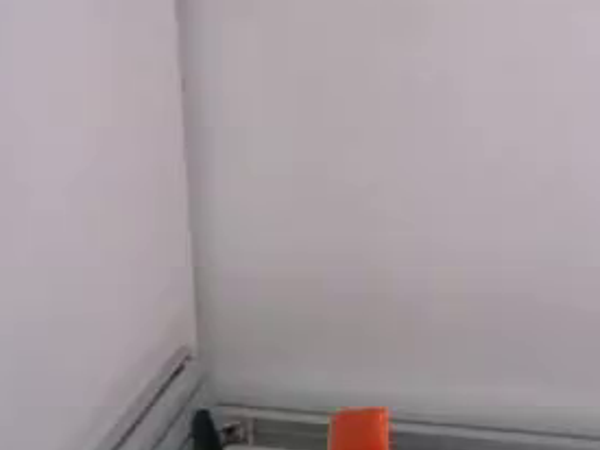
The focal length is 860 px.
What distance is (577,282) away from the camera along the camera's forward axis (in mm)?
919

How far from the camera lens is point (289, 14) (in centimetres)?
90.6

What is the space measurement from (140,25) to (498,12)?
0.357m

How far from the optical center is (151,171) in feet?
2.902

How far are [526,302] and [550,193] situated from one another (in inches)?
5.09

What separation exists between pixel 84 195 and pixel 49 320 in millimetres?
110

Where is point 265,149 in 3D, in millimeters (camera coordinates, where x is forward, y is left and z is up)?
(955, 37, 84)

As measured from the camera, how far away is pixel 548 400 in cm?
97.0

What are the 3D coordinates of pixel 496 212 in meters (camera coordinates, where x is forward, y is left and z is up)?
(0.916, -0.215, 0.013)

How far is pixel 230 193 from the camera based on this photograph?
97.9 centimetres

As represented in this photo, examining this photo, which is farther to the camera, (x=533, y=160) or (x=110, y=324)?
(x=533, y=160)

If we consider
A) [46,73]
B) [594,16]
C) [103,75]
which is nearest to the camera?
[46,73]

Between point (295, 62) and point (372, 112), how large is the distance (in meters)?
0.098

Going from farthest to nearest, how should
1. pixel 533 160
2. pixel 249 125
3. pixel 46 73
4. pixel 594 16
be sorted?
pixel 249 125 → pixel 533 160 → pixel 594 16 → pixel 46 73

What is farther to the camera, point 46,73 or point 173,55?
point 173,55

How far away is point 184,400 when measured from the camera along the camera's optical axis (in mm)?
921

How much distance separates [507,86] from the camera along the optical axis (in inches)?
34.35

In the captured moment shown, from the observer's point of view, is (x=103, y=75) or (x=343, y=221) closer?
(x=103, y=75)

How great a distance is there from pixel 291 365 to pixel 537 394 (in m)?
0.291

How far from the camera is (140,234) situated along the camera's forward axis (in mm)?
863

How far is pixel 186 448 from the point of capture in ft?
3.014

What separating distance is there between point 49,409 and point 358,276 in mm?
387

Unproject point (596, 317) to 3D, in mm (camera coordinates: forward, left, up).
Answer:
(925, -331, -103)
